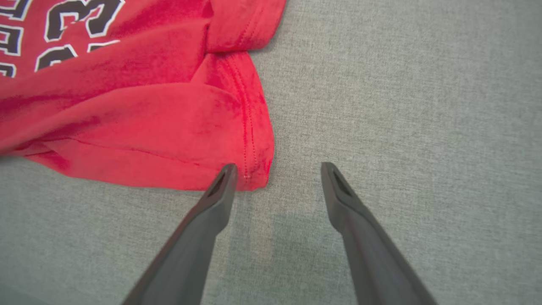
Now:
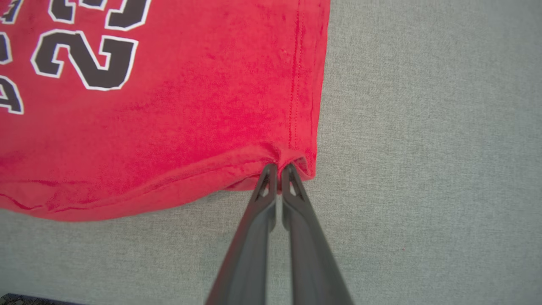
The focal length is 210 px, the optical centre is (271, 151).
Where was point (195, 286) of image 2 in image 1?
out of view
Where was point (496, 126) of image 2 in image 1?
out of view
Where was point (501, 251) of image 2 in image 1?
out of view
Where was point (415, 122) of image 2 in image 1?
out of view
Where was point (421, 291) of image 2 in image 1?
out of view
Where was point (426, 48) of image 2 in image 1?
out of view
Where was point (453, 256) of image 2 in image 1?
out of view
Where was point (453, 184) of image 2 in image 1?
out of view
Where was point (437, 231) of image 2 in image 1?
out of view
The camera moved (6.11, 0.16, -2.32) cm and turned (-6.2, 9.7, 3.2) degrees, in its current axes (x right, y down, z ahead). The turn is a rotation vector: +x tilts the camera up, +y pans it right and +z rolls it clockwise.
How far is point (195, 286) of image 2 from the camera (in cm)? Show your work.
Same point in image 1: out of view, so can't triangulate
Estimated depth ≈ 16.8 cm
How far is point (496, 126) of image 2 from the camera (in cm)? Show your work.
Same point in image 1: out of view, so can't triangulate
Estimated depth ≈ 19.3 cm
